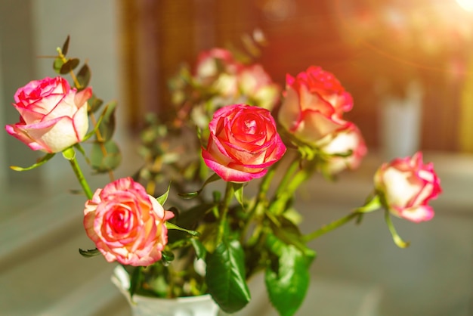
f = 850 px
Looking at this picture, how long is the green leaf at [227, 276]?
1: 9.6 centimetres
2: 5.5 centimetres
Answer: 2: 5.5 centimetres
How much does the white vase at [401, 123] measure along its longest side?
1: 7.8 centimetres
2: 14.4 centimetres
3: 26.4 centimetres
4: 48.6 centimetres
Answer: 2: 14.4 centimetres
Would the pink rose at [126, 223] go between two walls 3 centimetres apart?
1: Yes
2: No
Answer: 2: No
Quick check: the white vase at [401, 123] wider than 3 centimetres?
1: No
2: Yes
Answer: 2: Yes
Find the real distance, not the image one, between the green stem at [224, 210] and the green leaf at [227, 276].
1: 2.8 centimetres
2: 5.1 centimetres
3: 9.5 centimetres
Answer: 2: 5.1 centimetres
